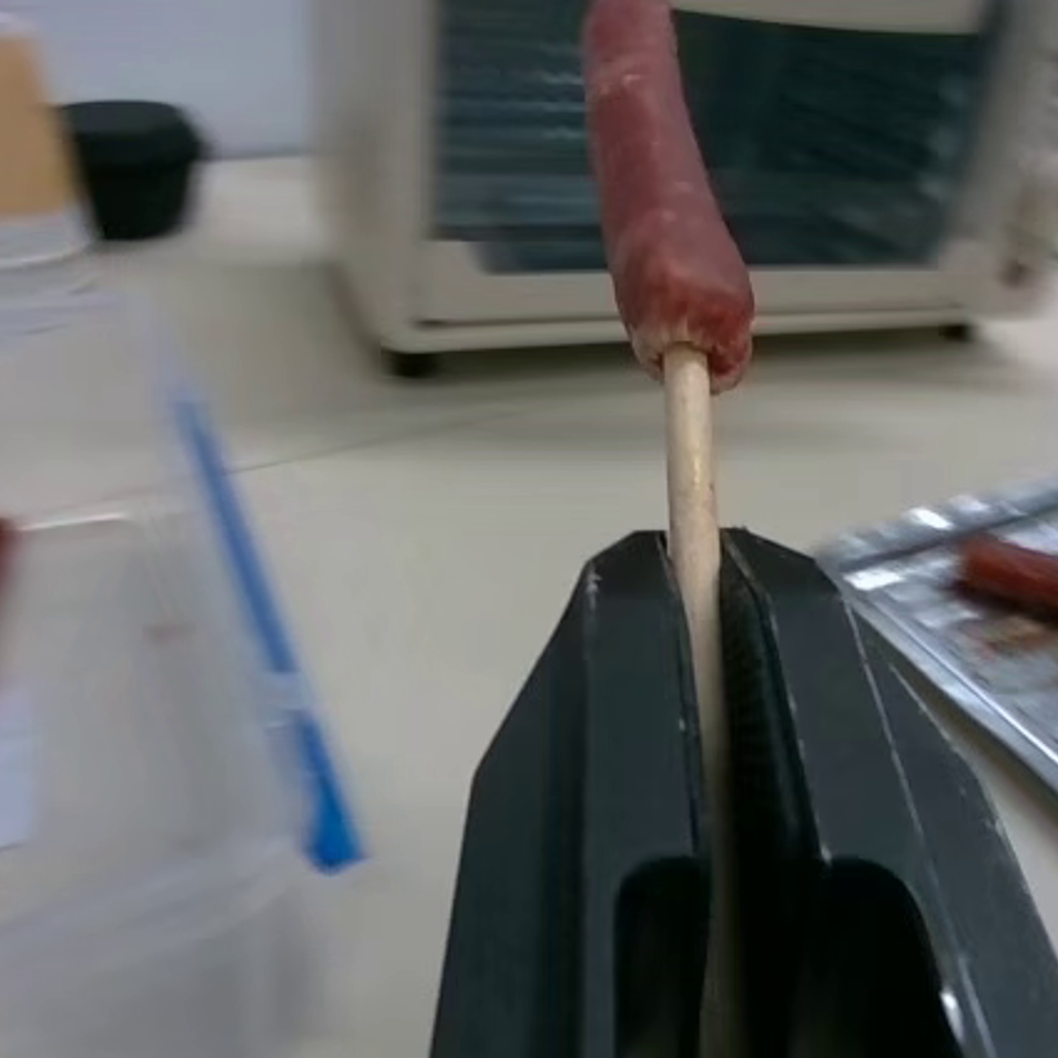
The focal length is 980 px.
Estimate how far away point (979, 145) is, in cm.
43.8
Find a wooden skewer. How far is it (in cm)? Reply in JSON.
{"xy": [688, 399], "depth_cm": 11.2}
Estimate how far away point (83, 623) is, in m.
0.26
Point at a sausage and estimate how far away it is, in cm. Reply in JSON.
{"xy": [683, 290], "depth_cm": 11.4}
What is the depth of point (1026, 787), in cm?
24.6
